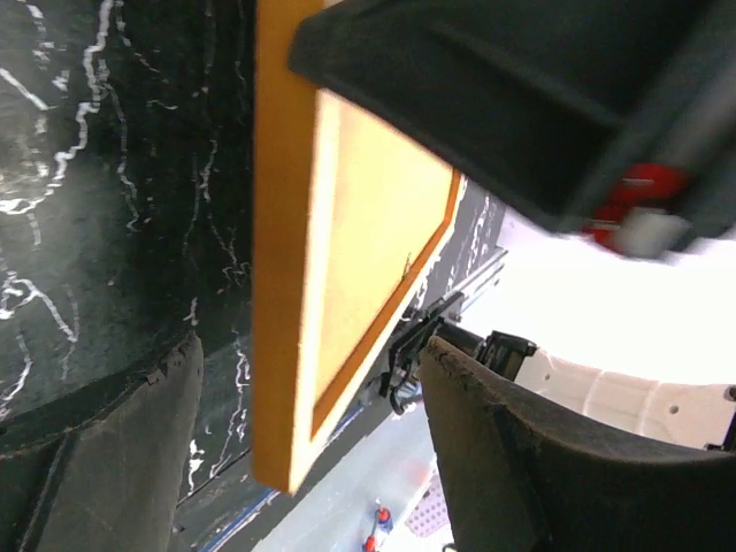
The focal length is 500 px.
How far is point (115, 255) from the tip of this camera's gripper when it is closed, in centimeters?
9.7

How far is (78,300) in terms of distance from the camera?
0.597ft

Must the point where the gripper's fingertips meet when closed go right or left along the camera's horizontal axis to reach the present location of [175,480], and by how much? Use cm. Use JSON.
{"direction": "left", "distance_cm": 2.9}

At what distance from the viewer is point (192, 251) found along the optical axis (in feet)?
0.743

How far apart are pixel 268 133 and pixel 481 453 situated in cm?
9.8

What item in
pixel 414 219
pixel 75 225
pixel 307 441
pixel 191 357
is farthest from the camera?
pixel 414 219

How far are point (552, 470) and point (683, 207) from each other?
0.195 feet

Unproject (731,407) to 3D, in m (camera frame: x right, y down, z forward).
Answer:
(0.243, 0.089, 0.356)

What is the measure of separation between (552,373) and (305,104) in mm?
431

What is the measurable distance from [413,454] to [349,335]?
0.616 meters

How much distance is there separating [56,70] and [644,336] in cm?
81.5

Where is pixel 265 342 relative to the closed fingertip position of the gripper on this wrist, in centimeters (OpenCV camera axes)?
(-1.8, 0.4, 2.2)

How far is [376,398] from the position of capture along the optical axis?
54.6 centimetres

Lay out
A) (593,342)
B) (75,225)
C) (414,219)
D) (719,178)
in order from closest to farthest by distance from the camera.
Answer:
(719,178), (75,225), (414,219), (593,342)

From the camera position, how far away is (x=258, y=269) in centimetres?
15.8

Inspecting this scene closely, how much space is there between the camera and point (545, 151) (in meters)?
0.107

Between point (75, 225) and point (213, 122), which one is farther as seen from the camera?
point (213, 122)

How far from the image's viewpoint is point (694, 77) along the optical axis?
9.0 cm

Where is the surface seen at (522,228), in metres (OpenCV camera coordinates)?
(0.243, -0.076, 0.819)

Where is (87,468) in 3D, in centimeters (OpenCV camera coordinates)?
(-4.2, 2.9, 6.9)

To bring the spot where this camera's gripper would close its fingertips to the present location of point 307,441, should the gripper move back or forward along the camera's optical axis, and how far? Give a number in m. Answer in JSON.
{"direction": "forward", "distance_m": 0.056}

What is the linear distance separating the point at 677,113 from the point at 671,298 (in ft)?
2.436

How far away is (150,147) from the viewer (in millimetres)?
187

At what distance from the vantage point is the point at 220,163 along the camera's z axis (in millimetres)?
222

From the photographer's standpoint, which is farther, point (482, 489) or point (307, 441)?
point (307, 441)

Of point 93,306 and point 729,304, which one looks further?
point 729,304

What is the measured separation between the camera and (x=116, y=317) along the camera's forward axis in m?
0.201
